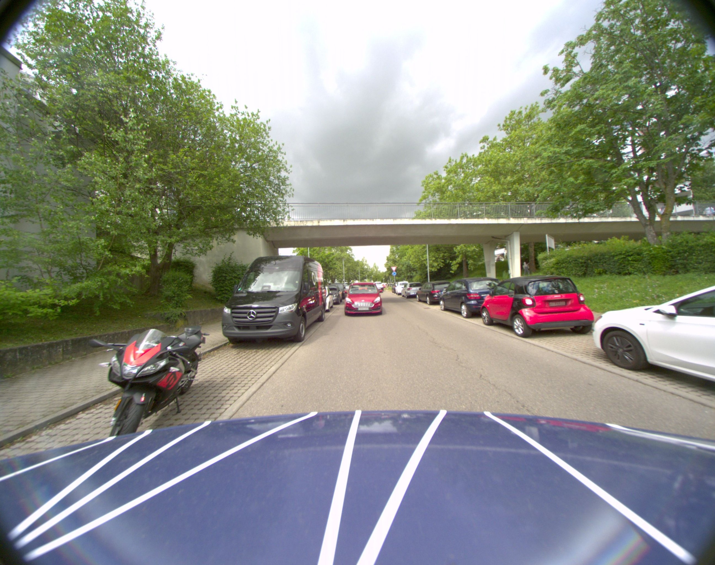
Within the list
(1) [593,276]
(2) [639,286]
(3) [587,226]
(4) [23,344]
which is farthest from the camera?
(3) [587,226]

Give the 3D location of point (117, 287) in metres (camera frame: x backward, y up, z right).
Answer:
(-6.64, -0.06, -6.37)

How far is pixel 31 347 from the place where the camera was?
510cm

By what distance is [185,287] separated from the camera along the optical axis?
959 centimetres

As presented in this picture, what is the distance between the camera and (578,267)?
11975 mm

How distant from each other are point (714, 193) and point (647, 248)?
77.4m

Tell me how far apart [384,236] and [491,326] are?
453 inches

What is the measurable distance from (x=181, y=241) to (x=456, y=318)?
37.5 ft

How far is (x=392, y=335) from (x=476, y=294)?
4002 millimetres

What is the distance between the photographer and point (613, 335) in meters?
4.14

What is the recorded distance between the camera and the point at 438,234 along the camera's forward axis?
60.9ft

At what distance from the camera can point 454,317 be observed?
11.2m

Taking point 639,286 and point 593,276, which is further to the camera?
point 593,276

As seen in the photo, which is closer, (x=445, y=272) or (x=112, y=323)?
(x=112, y=323)

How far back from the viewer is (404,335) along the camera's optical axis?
7949 mm

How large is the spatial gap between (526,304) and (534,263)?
2720 centimetres

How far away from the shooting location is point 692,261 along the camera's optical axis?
8093mm

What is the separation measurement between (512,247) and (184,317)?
21.3 m

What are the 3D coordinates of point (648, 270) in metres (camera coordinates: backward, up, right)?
(-9.27, 0.55, 10.68)

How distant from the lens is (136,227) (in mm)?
7426

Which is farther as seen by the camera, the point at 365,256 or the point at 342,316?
the point at 365,256

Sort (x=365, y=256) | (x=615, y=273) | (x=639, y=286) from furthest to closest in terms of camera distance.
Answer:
(x=365, y=256) → (x=615, y=273) → (x=639, y=286)

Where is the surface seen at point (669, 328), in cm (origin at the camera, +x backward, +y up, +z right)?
(-343, -59, 424)
